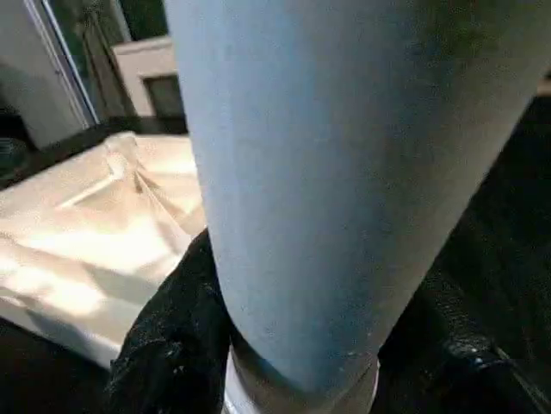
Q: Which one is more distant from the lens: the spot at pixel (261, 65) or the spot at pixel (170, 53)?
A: The spot at pixel (170, 53).
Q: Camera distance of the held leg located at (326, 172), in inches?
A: 1.8 in.
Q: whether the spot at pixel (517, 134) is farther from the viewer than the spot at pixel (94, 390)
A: Yes.
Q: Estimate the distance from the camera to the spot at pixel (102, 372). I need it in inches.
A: 9.1 in.
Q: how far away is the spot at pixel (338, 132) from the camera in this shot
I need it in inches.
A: 1.6 in.
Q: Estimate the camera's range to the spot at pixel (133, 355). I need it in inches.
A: 2.6 in.
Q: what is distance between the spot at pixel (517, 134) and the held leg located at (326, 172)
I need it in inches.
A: 22.0 in.
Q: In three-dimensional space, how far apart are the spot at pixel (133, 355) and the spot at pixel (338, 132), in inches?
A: 2.3 in.
